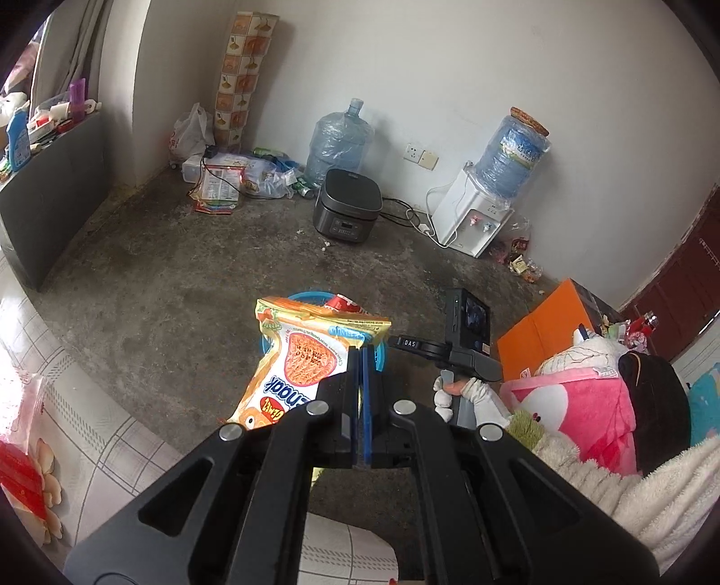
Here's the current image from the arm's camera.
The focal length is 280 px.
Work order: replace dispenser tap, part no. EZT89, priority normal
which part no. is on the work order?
EZT89
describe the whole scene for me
A gripper with black jaws is holding a colourful snack bag over a blue container in a room with a bare grey floor. Along the pale wall are a dark cooker-like appliance, a large clear water bottle, a white water dispenser and some bags and clutter. On the right, a hand in a white covering holds a handheld device near an orange box and a pink plush-looking item.
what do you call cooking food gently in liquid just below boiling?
Simmering
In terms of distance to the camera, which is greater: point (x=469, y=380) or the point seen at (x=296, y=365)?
Point (x=469, y=380).
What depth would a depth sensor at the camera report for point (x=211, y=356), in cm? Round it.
~63 centimeters.
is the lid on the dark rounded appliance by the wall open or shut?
Shut
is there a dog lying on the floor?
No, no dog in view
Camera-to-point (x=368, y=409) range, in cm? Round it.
~8 centimeters.
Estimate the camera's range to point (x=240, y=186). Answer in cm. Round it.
~104 centimeters.
